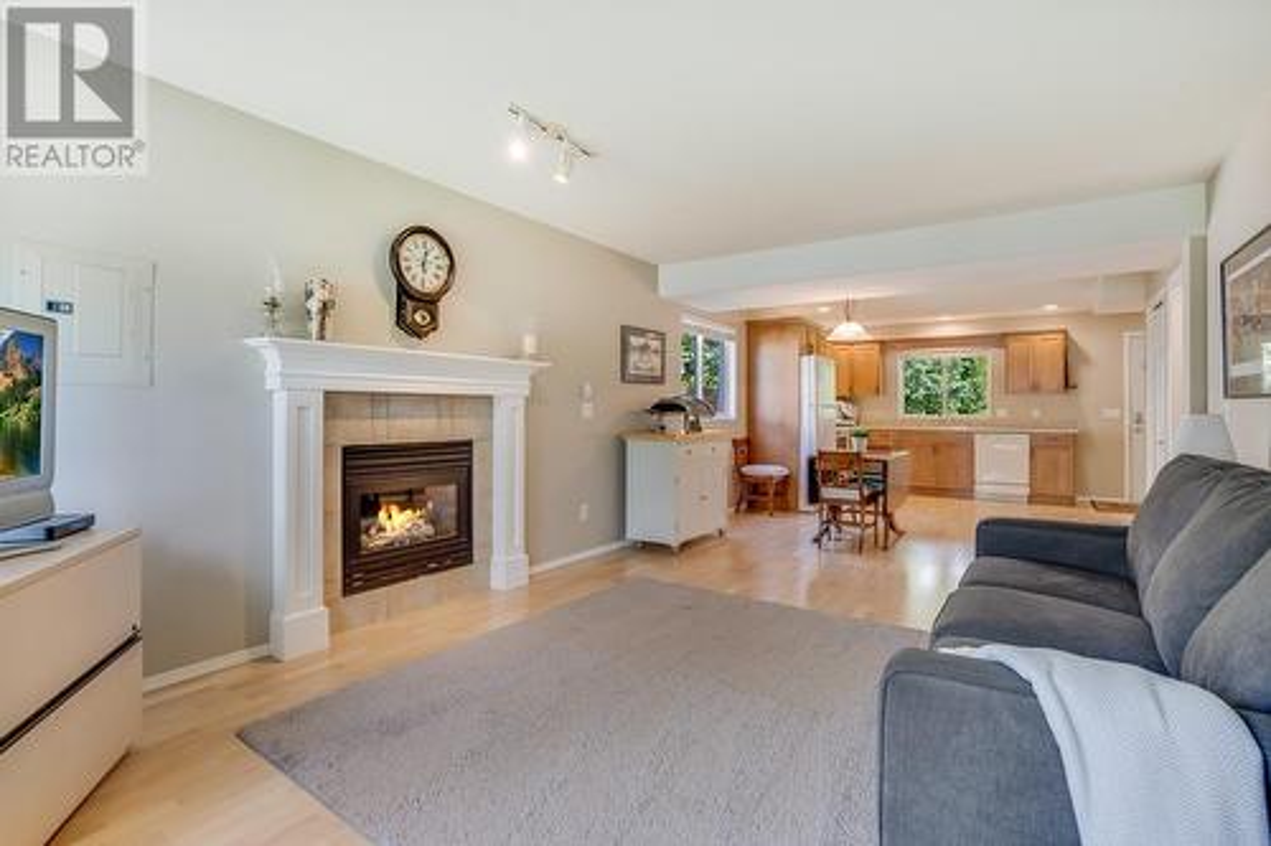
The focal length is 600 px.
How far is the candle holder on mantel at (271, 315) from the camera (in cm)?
275.4
